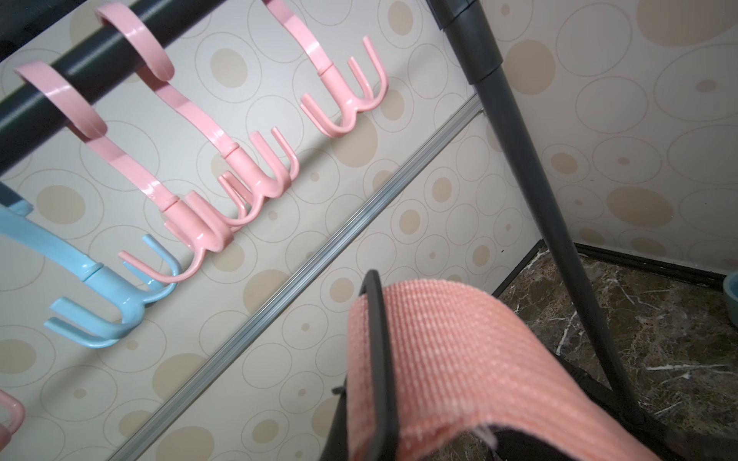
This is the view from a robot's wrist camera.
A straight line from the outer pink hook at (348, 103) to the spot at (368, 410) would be 16.4 cm long.
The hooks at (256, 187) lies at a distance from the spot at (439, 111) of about 55.7 cm.
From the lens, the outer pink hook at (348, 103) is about 17.3 cm away.
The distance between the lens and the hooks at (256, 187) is 15.3 cm.
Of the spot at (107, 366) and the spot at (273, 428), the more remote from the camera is the spot at (273, 428).
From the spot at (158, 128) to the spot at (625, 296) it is 92.0 cm.
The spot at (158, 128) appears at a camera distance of 42.9 cm.
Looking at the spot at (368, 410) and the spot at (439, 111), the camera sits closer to the spot at (368, 410).
